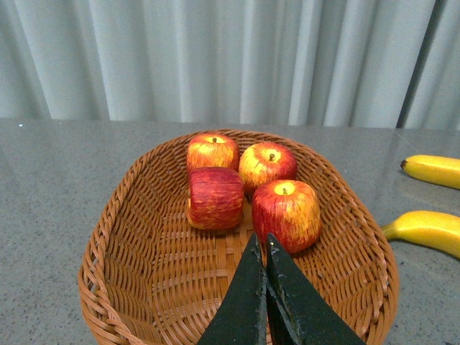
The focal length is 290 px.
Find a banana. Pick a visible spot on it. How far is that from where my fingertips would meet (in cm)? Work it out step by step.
Where the fingertips would meet: at (254, 236), depth: about 10.2 cm
Banana: at (432, 229), depth: about 30.4 cm
Forward = object depth - fingertip depth = 30.4 - 10.2 = 20.2 cm
Right of the fingertips: about 20.8 cm
Down from the fingertips: about 3.6 cm
Straight-line distance = sqrt(forward^2 + right^2 + down^2) = sqrt(20.2^2 + 20.8^2 + 3.6^2) = 29.2 cm
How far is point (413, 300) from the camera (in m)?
0.259
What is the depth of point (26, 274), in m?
0.280
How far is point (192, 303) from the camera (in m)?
0.238
